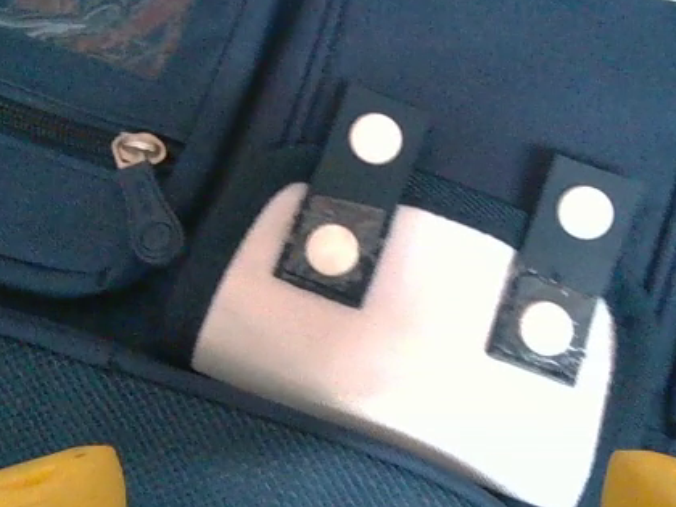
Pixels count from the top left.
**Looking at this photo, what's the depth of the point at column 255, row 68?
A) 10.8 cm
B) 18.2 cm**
B

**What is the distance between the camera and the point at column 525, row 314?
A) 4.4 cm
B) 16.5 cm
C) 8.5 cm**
B

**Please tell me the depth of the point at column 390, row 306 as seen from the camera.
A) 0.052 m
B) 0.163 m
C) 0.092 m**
B

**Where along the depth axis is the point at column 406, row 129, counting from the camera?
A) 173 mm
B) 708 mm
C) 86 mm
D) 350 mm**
A

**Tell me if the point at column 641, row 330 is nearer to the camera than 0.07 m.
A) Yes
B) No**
B

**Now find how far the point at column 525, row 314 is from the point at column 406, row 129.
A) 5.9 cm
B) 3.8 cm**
A

